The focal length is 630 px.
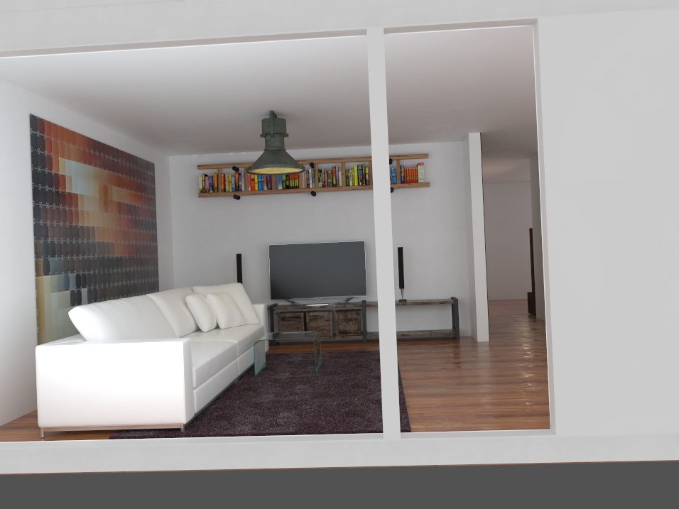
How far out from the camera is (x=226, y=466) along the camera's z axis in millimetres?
3345

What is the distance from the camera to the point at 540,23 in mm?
3145

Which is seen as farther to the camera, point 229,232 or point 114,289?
point 229,232

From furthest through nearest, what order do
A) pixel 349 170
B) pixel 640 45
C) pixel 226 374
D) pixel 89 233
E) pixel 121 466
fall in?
pixel 349 170 > pixel 89 233 > pixel 226 374 > pixel 121 466 > pixel 640 45

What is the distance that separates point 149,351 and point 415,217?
15.7 feet

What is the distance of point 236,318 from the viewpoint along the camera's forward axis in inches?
255

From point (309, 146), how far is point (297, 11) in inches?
186

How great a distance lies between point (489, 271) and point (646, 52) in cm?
1070

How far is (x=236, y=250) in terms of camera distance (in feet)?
27.2

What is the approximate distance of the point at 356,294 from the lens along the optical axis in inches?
315

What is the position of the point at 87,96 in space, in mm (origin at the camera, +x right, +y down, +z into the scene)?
(-2098, -1310, 5220)

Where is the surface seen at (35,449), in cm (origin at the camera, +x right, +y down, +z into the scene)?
(-164, 105, 341)

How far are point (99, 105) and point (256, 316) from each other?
262 cm

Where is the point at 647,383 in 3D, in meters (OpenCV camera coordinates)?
(1.52, 0.64, 3.12)

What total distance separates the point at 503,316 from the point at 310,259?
3791mm

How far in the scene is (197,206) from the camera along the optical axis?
327 inches

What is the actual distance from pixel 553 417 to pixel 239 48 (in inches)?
117

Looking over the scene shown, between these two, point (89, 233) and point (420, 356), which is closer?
point (89, 233)

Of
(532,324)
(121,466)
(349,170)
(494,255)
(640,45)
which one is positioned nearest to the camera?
(640,45)

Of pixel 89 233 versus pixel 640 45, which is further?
pixel 89 233

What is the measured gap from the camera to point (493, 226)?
1358 cm

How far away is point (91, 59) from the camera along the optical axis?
427 cm

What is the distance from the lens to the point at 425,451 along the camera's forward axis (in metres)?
3.28
